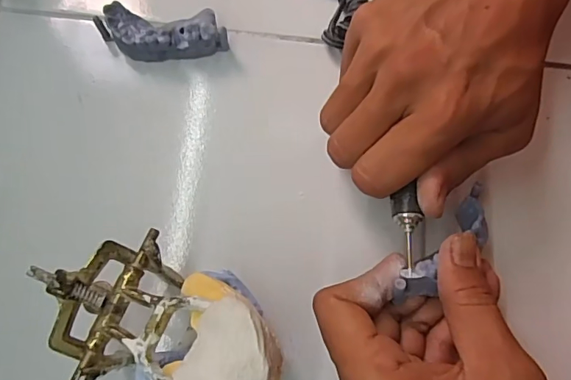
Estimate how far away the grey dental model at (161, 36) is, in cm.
30.1
